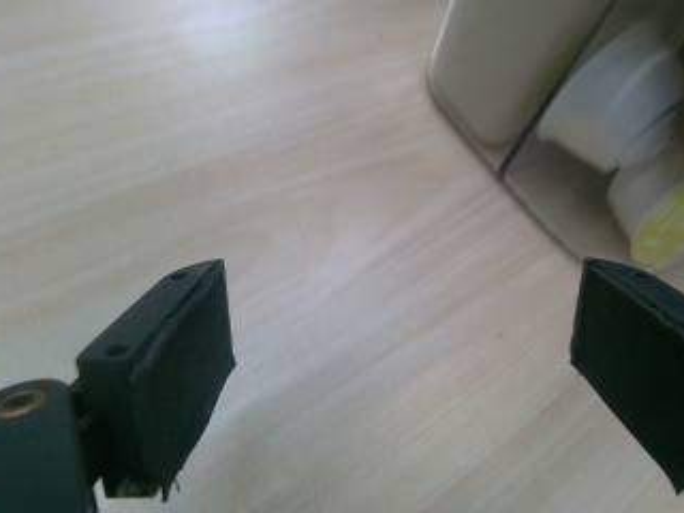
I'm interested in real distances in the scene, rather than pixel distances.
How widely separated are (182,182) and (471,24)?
129 millimetres

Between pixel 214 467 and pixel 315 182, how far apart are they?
0.110m

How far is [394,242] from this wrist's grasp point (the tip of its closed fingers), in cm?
7.1

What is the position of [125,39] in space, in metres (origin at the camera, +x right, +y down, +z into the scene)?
(-0.098, -0.099, 0.213)

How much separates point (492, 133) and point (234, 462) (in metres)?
0.158

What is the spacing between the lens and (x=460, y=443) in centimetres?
15.1

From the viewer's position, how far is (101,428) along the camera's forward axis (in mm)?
65

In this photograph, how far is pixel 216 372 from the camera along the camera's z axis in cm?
9.1

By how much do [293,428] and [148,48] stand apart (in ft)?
0.585

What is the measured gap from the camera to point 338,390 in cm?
15.3

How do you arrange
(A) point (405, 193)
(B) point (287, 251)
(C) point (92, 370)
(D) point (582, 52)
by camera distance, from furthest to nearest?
1. (A) point (405, 193)
2. (B) point (287, 251)
3. (D) point (582, 52)
4. (C) point (92, 370)

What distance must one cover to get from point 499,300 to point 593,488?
0.229 feet

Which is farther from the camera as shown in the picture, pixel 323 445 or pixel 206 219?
pixel 206 219

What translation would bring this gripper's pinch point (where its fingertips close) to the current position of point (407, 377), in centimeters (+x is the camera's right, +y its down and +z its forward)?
(0.9, 3.4, 4.5)

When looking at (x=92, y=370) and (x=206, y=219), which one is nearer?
(x=92, y=370)

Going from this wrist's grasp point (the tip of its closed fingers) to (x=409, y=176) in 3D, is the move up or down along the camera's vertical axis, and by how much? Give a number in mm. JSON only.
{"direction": "up", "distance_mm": 42}

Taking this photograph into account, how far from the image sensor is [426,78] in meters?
0.231

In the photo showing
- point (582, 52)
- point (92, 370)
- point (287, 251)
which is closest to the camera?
point (92, 370)

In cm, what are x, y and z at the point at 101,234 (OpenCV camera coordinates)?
(-8.5, -0.8, 16.6)

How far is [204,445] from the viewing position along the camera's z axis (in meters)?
0.140

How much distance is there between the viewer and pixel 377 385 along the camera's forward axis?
15.5 centimetres

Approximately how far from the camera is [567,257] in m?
0.192

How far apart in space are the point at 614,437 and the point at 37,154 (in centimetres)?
23.5

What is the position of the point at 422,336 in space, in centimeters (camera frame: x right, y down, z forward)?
(2.9, 2.9, 16.6)

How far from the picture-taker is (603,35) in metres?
0.137

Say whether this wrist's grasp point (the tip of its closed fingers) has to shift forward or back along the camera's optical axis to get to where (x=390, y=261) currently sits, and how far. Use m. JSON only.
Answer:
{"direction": "forward", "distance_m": 0.065}
